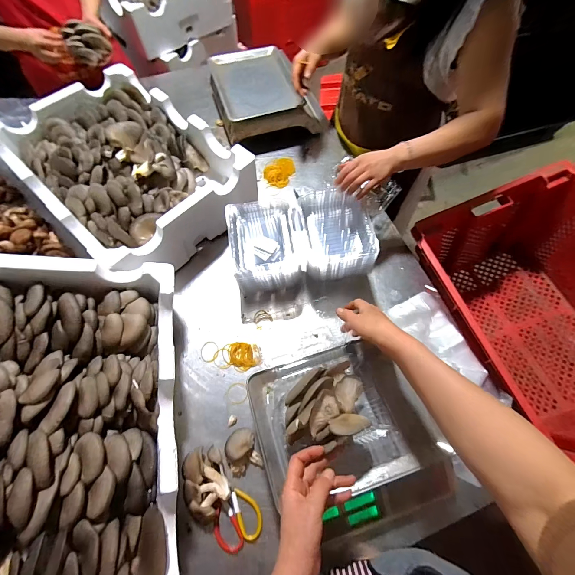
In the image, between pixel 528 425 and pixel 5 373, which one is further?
pixel 5 373

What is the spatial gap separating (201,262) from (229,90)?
1.821 feet

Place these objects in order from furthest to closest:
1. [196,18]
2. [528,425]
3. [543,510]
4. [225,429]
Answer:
[196,18]
[225,429]
[528,425]
[543,510]

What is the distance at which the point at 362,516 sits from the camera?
0.525m

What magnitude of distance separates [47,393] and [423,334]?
715mm

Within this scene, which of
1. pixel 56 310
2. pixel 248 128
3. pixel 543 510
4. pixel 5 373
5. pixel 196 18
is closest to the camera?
pixel 543 510

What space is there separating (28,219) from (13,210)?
0.242 feet

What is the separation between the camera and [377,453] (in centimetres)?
52.0

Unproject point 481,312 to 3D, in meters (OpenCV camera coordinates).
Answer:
(0.597, 0.077, 0.928)

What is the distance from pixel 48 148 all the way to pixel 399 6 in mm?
904

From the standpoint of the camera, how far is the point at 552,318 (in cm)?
86.6

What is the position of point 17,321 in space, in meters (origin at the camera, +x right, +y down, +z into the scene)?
(-0.459, 0.059, 0.513)

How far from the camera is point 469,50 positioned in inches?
24.16

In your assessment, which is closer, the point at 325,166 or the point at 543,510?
the point at 543,510

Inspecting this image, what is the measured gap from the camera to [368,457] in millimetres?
519

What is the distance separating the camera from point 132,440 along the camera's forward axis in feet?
1.673

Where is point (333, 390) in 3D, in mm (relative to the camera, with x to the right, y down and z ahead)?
(75, 167, 491)

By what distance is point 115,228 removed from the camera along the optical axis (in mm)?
682

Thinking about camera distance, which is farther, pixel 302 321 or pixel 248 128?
pixel 248 128

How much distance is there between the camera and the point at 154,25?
3.436 ft

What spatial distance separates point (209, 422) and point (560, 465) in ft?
1.812

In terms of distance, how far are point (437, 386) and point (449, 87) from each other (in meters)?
0.684

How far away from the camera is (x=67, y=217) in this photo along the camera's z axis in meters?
0.651
